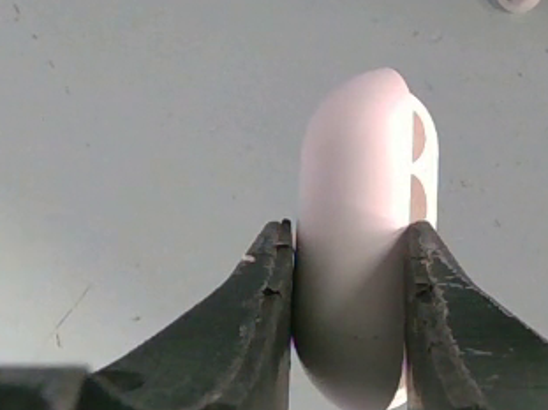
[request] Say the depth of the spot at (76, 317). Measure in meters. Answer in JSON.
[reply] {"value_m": 0.360}
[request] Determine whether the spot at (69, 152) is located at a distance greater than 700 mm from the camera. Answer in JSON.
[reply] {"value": false}
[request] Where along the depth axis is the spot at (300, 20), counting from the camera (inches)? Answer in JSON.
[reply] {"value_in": 15.6}
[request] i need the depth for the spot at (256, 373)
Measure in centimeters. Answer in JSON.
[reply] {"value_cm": 8.5}
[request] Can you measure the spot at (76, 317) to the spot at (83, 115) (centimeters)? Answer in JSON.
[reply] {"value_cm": 9.4}
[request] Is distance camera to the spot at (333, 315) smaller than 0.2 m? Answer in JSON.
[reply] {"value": true}
